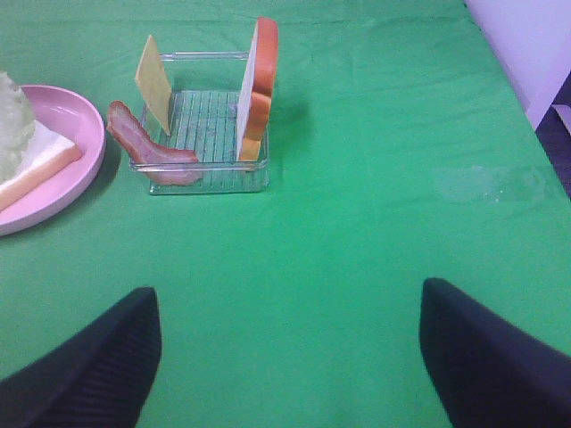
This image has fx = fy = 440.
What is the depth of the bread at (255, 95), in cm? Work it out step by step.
True size: about 13.9 cm
Edges: (245, 160), (268, 19)
Size in the image = sqrt((268 - 245)^2 + (160 - 19)^2) = 143 px
Distance from the camera = focal length * true size / size in the image = 440 * 13.9 / 143 = 42.8 cm
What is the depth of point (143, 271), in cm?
40.4
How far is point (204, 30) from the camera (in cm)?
66.1
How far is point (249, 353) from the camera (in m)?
0.358
